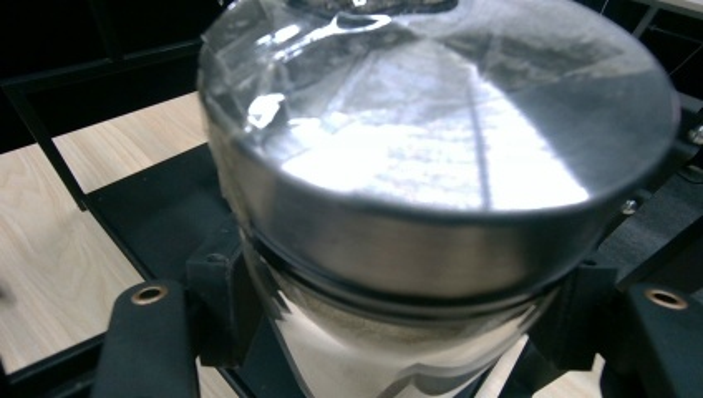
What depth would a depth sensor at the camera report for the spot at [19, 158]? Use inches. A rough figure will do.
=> Around 15 inches
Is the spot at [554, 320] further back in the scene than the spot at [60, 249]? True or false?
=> False
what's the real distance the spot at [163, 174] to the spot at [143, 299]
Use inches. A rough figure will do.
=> Around 14 inches
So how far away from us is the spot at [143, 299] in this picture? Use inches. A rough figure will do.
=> Around 3 inches
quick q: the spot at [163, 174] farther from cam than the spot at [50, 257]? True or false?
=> True
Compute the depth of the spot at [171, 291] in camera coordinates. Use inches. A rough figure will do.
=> Around 3 inches
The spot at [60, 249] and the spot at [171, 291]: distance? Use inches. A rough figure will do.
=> Around 13 inches
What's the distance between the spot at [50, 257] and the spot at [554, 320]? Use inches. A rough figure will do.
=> Around 15 inches
